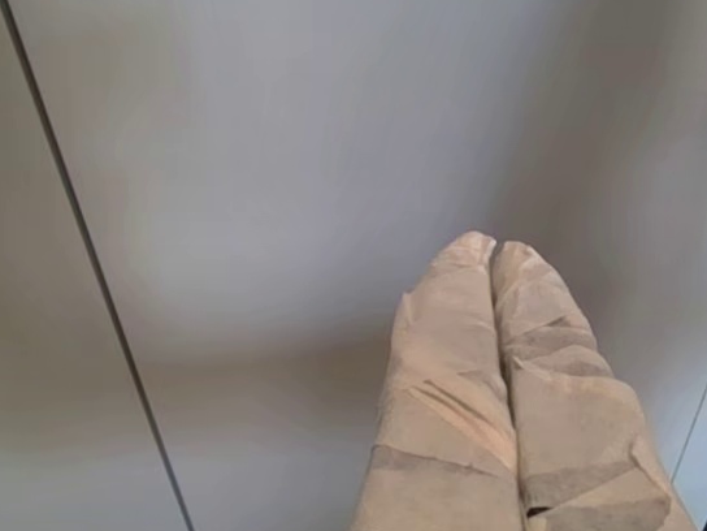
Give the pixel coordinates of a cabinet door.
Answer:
(389,72)

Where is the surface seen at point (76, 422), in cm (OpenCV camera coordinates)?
(-18.9, 10.6, 58.5)

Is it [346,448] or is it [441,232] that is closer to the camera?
[441,232]

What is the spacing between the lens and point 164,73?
433 millimetres

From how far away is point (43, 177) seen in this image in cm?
45.9

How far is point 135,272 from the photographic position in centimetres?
51.3

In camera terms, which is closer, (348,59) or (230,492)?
(348,59)

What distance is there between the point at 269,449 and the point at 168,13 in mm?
349

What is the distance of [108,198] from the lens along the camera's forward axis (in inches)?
18.68

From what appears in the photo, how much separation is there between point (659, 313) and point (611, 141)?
0.18 meters

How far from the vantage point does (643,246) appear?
0.58 meters

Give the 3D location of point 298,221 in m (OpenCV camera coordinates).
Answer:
(-0.034, -0.026, 0.511)

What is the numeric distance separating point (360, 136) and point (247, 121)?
0.207ft

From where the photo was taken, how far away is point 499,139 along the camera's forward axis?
50.0cm

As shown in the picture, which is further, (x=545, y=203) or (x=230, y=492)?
(x=230, y=492)

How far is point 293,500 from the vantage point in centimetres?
70.1

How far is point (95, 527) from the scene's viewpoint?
2.190 feet

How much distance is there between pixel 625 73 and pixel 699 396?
0.35 meters
